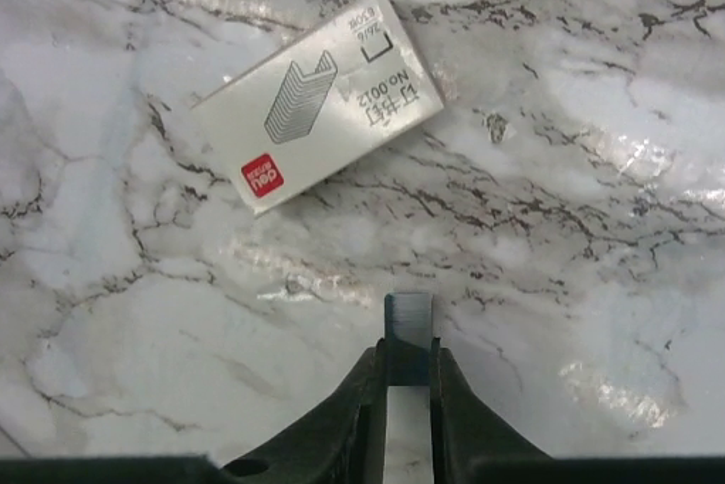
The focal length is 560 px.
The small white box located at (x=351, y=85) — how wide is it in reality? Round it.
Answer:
3 centimeters
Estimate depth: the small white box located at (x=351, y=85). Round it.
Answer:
13 centimeters
